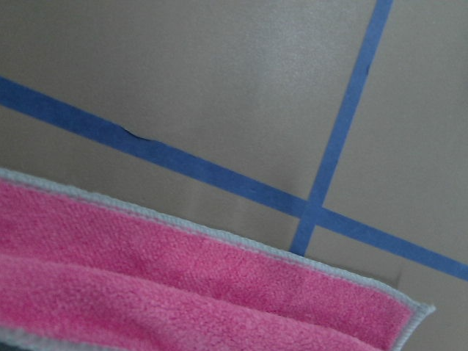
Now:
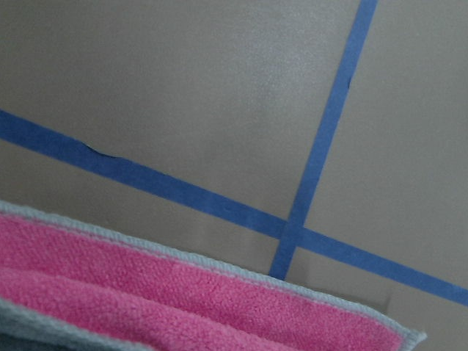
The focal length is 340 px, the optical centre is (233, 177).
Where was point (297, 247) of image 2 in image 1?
[316, 226]
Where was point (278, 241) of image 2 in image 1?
[299, 220]
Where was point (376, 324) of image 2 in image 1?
[388, 298]
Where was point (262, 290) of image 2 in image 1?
[284, 265]
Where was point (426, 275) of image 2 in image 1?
[435, 254]
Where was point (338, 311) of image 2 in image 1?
[353, 286]
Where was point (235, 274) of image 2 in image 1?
[259, 250]
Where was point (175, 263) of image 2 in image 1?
[205, 239]
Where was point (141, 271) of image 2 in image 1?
[174, 246]
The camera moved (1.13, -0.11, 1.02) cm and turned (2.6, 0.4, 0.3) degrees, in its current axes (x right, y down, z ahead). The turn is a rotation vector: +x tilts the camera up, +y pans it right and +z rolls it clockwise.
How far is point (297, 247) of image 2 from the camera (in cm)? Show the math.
Same point in image 1: (316, 226)
Lens distortion: small
Corrected for the turn = (316, 226) rotated by (-2.6, -0.4, -0.3) degrees = (314, 241)
Parallax in x = 314 - 297 = 17 px
Pixels from centre = 314 - 233 = 81 px
Depth = (focal length * move right - pixels from centre * move ahead) / parallax = (340 * 1.13 - 81 * 1.02) / 17 = (384.2 - 82.62) / 17 = 301.58 / 17 = 17.7 cm
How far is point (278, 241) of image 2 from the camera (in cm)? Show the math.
Same point in image 1: (299, 220)
Lens distortion: small
Corrected for the turn = (299, 220) rotated by (-2.6, -0.4, -0.3) degrees = (297, 235)
Parallax in x = 297 - 278 = 19 px
Pixels from centre = 297 - 233 = 64 px
Depth = (focal length * move right - pixels from centre * move ahead) / parallax = (340 * 1.13 - 64 * 1.02) / 19 = (384.2 - 65.28) / 19 = 318.92 / 19 = 16.8 cm
